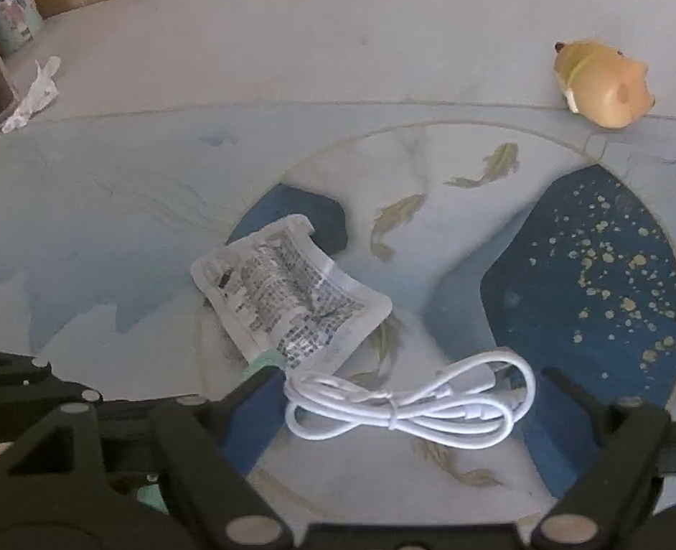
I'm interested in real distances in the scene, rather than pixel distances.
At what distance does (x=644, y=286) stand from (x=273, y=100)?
0.898 feet

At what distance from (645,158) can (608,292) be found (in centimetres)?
10.1

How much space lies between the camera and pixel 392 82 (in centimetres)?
35.3

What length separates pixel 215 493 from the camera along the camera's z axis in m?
0.067

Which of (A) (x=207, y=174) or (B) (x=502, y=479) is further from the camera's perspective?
(A) (x=207, y=174)

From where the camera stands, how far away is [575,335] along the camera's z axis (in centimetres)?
21.0

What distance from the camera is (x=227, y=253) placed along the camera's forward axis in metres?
0.265

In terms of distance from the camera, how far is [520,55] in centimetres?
34.6

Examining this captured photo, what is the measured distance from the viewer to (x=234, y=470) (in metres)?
0.073

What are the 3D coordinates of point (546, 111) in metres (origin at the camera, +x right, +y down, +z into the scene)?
(0.127, -0.101, 0.302)

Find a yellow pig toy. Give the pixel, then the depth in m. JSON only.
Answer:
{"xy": [606, 84], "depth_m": 0.253}

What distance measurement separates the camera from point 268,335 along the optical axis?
229 millimetres

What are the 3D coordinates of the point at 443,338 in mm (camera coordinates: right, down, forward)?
(45, 27, 225)

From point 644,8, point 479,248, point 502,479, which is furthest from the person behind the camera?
point 644,8

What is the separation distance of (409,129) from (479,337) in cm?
14.9

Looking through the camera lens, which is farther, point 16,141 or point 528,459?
point 16,141

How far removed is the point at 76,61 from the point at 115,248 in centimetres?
34.0

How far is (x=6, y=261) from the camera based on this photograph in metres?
0.335

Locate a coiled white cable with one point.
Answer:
(407, 403)
